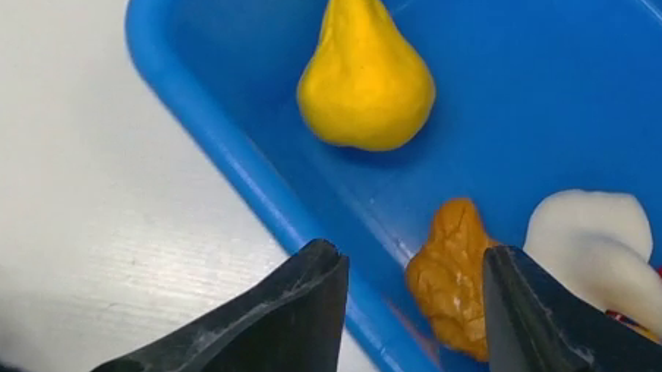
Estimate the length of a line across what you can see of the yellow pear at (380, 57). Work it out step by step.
Real span ≈ 6.3 cm
Endpoints: (320, 37), (431, 74)
Span in the image = √((431 − 320)² + (74 − 37)²) = 117 px
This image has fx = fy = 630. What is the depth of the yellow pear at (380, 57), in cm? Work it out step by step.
Distance from the camera = focal length × real span ÷ span in the image = 630 × 6.3 ÷ 117 = 33.9 cm
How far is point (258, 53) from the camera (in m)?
0.349
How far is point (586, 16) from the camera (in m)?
0.411
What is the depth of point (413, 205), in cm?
37.6
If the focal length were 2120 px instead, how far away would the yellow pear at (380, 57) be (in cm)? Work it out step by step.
Distance from the camera = focal length × real span ÷ span in the image = 2120 × 6.3 ÷ 117 = 114.2 cm
